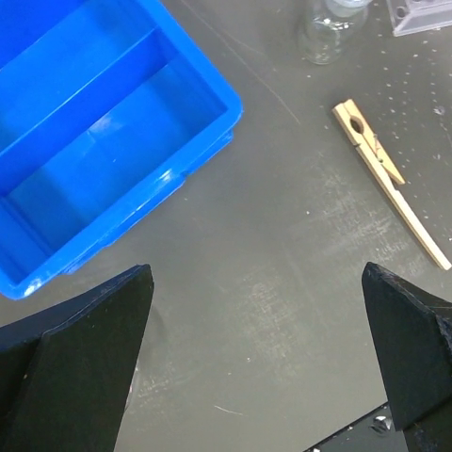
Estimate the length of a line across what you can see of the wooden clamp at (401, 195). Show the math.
Physical size ≈ 17.6 cm
Edges: (341, 104), (449, 268)
Apparent size = √((449 − 341)² + (268 − 104)²) = 196 px
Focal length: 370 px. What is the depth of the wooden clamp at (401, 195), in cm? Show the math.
Distance = focal length × physical size / apparent size = 370 × 17.6 / 196 = 33.2 cm
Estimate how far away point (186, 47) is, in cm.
23.8
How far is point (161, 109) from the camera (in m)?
0.316
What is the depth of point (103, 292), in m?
0.110
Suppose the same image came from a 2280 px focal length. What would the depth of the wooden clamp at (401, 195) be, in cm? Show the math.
Distance = focal length × physical size / apparent size = 2280 × 17.6 / 196 = 204.7 cm
